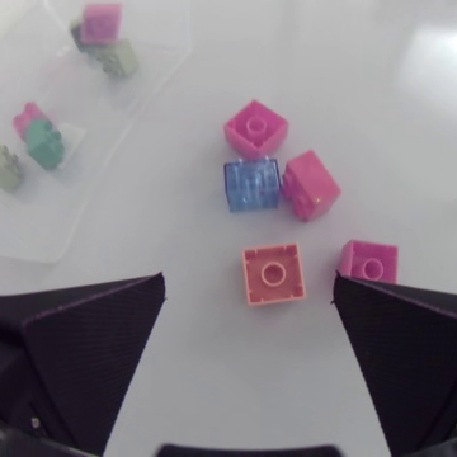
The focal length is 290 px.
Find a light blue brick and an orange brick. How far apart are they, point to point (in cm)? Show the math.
Light blue brick: at (250, 184), depth ≈ 16.2 cm
Orange brick: at (272, 276), depth ≈ 15.6 cm
Difference in the image plane ≈ 5.2 cm
Depth difference = 16.2 − 15.6 = 0.6 cm
Distance = √(difference in the image plane² + depth difference²) = √(5.2² + 0.6²) = 5.2 cm
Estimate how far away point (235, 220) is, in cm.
18.5
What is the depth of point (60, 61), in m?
0.253
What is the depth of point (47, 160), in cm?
19.0
